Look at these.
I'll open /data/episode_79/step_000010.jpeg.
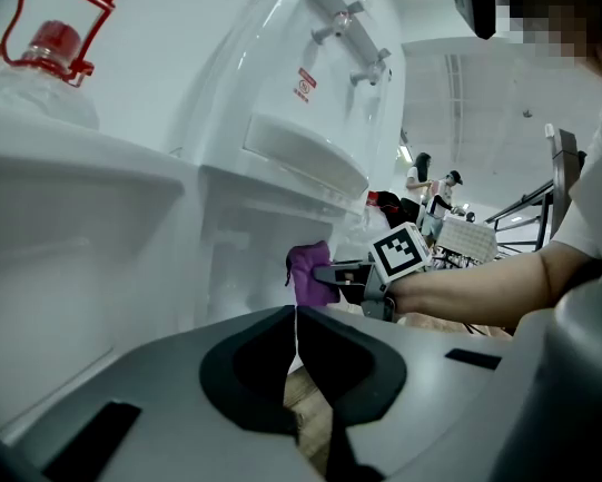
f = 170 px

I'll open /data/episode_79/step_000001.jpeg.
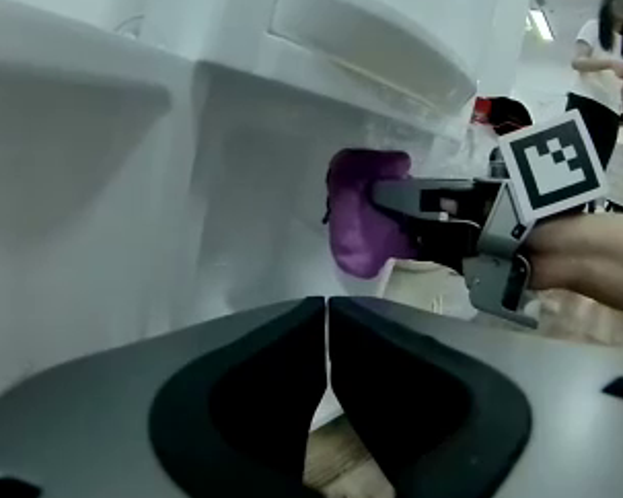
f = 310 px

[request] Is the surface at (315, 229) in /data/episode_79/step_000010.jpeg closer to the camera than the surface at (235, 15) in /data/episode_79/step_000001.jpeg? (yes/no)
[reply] No.
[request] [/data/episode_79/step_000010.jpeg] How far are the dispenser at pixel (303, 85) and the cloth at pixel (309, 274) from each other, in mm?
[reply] Approximately 303 mm.
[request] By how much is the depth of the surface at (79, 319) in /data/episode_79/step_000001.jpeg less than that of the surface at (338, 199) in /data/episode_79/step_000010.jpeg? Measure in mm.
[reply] 90 mm.
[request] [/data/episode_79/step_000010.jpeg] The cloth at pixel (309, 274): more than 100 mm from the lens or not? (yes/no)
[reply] Yes.
